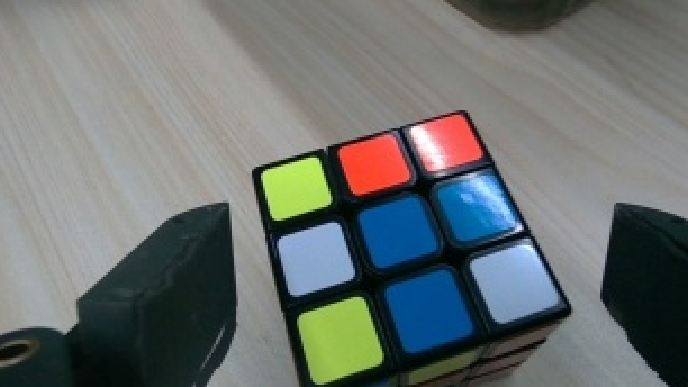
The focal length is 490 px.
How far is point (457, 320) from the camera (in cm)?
9.6
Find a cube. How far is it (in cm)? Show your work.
Position in the image: (423, 302)
Edges: (279, 303), (527, 229)
Span in pixels = √((527 - 279)² + (303 - 229)²) = 259 px
Actual span ≈ 5.4 cm
Depth = focal length · actual span / span in pixels = 490 · 5.4 / 259 = 10.2 cm
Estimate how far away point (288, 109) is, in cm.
20.0
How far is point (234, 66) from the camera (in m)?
0.213
